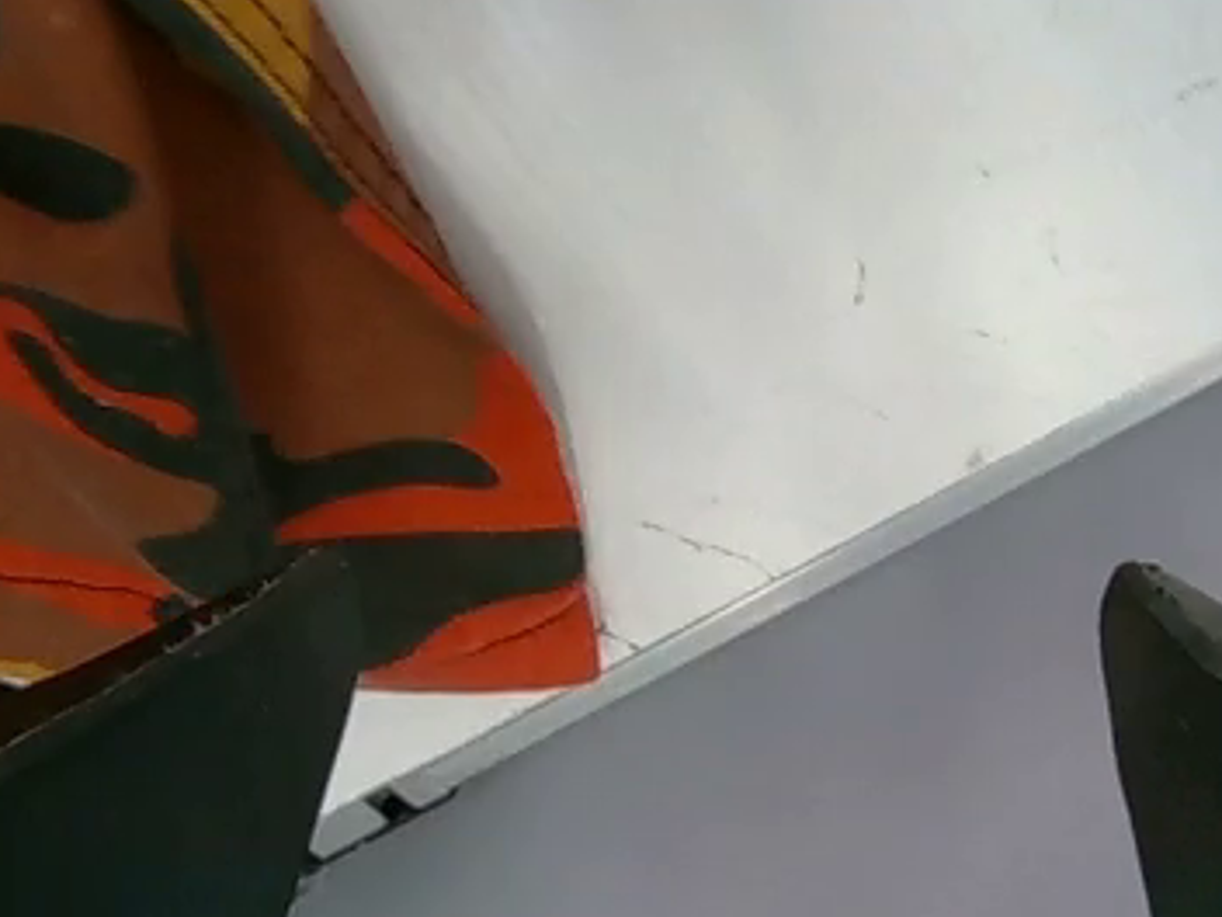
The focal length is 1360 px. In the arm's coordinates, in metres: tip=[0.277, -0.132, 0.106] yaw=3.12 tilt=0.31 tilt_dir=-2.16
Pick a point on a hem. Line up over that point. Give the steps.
Hem: at (289, 60)
Going straight down, the gripper lands at: (650, 209)
Gap right in the picture ~ -0.051 m
Gap up in the picture ~ 0.031 m
Picture right, in the arm's axes = (cos(yaw), sin(yaw)) = (cos(3.12), sin(3.12)) = (-1.000, 0.022)
Picture up, in the arm's axes = (-sin(yaw), cos(yaw)) = (-0.022, -1.000)
Move = gap right * picture right + gap up * picture up = -0.051 * (-1.000, 0.022) + 0.031 * (-0.022, -1.000) = (0.050, -0.032) m
Target = tip + move = (0.277, -0.132) + (0.050, -0.032) = (0.327, -0.164) m
Distance to move = sqrt(0.050**2 + (-0.032)**2) = 0.059 m
Already lined up (within 0.02 m)? 0.059 >= 0.02, so no
